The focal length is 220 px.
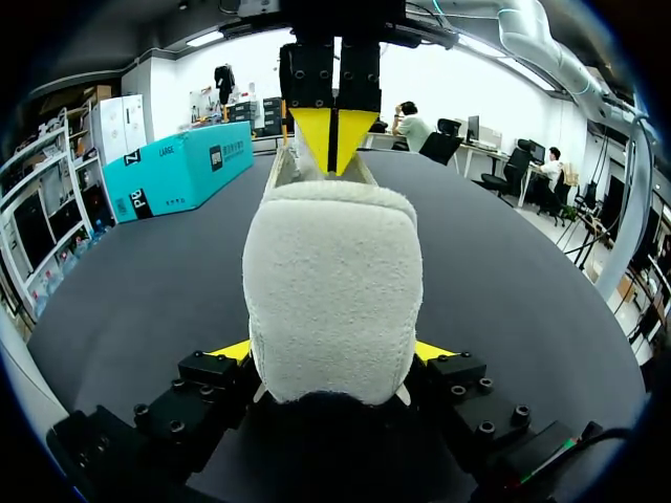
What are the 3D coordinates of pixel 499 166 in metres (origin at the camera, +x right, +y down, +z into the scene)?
(2.687, -1.473, 2.615)

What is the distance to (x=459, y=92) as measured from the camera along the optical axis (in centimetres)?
226.6

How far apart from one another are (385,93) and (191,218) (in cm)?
311.5

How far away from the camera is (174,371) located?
0.382 feet

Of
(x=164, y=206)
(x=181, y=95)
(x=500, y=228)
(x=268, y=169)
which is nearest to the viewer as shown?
(x=500, y=228)

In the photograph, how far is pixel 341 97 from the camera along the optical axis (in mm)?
86

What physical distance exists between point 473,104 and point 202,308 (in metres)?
4.038

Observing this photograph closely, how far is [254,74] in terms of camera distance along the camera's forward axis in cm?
216.8

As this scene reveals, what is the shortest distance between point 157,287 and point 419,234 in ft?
1.074

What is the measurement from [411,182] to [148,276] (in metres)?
0.527

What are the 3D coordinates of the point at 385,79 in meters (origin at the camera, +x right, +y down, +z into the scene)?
(0.704, -2.425, 2.236)

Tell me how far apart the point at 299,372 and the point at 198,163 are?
0.448 metres

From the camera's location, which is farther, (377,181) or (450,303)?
(377,181)

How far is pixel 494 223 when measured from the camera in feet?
1.035

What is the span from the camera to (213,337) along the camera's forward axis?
146mm

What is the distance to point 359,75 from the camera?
82mm

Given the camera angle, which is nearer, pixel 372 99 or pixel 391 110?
pixel 372 99

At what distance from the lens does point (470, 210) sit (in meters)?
0.356

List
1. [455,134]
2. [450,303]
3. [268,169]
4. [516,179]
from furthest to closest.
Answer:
1. [516,179]
2. [455,134]
3. [268,169]
4. [450,303]

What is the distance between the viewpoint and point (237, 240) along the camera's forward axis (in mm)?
265

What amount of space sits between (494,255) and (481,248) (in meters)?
0.020

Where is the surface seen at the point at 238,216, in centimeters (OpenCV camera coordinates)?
(-15.1, -6.5, 32.6)
